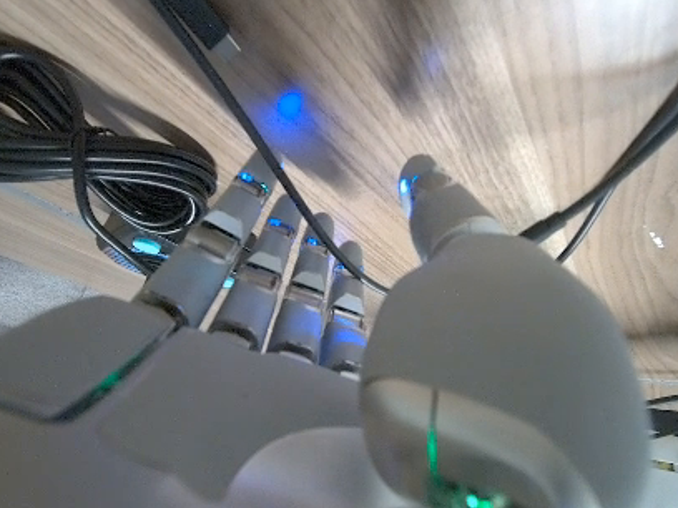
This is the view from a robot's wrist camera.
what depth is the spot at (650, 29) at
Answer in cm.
10.9 cm

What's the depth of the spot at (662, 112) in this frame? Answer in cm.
12.9 cm

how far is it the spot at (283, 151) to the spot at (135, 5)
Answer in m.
0.078 m

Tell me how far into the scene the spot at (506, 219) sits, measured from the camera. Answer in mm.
207 mm

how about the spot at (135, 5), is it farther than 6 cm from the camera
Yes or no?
yes

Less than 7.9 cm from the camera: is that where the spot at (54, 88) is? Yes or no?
no

